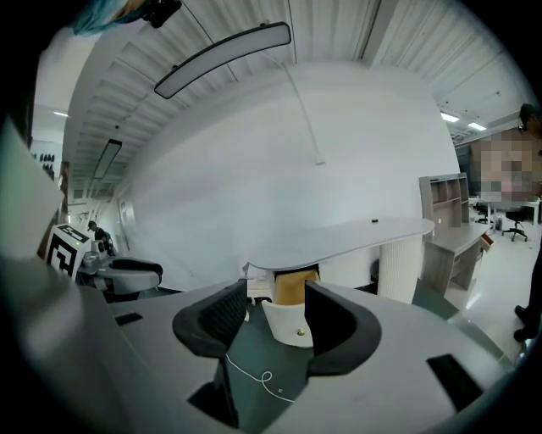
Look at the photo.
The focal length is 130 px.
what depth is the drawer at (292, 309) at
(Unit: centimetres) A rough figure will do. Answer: Approx. 34 cm.
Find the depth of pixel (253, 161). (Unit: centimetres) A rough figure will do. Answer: Approx. 109 cm.
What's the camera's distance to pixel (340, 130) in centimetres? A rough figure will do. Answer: Approx. 93 cm.
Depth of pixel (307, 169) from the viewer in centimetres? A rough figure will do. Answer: Approx. 102 cm.
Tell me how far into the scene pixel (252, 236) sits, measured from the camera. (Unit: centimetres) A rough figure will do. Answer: Approx. 117 cm.
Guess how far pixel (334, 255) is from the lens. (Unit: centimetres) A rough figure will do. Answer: Approx. 50 cm.
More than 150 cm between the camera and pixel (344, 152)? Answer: No.
